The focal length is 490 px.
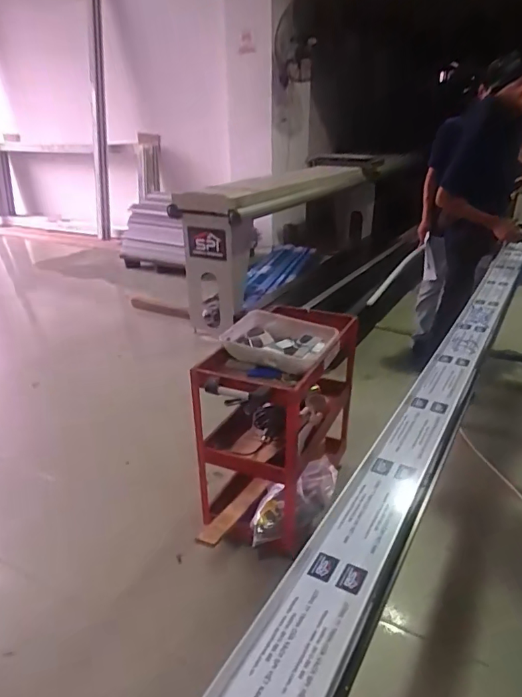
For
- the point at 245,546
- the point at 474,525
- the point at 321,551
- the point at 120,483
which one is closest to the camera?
the point at 321,551

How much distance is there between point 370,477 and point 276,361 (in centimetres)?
86.1

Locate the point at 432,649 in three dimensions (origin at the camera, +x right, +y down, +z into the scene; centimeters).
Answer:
(53.7, 94.4, 144.6)

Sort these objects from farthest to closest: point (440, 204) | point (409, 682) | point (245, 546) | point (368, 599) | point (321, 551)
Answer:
point (440, 204) → point (245, 546) → point (409, 682) → point (321, 551) → point (368, 599)

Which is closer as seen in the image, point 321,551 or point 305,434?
point 321,551

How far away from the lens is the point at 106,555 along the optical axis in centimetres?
192.3

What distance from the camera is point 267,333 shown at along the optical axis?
1.760 m

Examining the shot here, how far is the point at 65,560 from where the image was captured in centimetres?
191.5

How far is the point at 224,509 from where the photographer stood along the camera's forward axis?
176.3cm

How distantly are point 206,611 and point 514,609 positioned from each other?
1018mm

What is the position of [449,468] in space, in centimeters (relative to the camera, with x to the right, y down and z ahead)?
(84.3, 54.1, 213.8)

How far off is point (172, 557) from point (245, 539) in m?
0.295

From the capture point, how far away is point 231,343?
1641 millimetres

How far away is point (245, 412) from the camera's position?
193.9 centimetres

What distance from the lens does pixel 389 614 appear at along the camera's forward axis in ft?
5.007

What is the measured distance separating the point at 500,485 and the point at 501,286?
82.9 centimetres

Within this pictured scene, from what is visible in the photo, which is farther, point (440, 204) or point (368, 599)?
point (440, 204)

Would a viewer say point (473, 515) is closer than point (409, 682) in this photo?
No

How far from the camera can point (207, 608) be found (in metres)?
1.640

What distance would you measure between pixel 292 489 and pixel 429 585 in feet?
1.769

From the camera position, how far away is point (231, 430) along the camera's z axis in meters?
1.924

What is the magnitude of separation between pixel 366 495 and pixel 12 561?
1.708 metres

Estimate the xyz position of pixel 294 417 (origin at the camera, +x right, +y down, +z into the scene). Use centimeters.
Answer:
(10.6, 22.0, 152.1)
